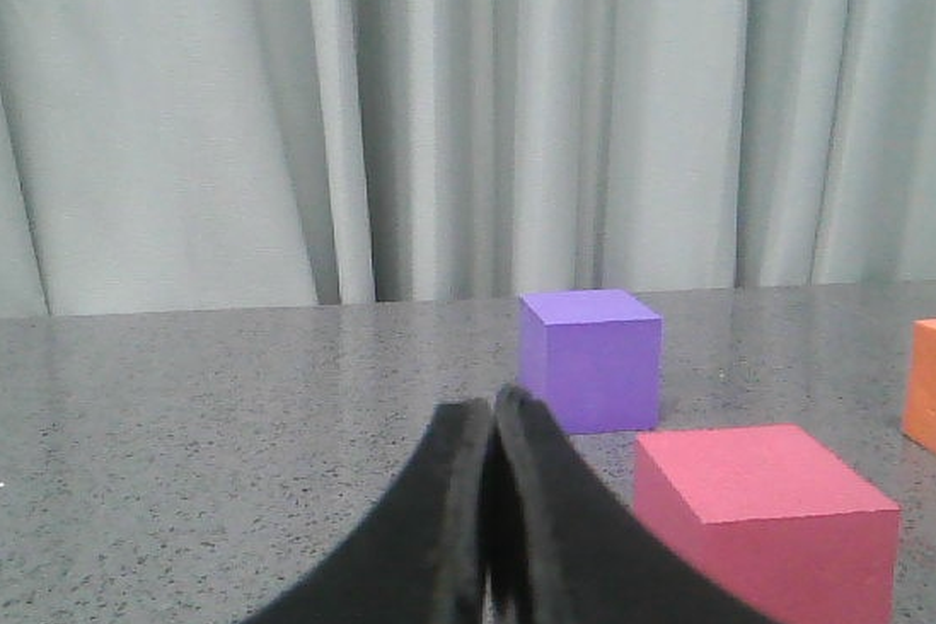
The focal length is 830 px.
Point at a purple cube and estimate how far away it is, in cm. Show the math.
Location: (592, 343)
Opposite edges: (590, 290), (590, 432)
Size in the image = 432 - 290 = 142 px
True size ≈ 7.8 cm
Depth = focal length * true size / size in the image = 830 * 7.8 / 142 = 45.6 cm
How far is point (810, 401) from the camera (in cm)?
47.1
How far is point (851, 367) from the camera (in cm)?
52.3
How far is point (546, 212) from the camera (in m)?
0.687
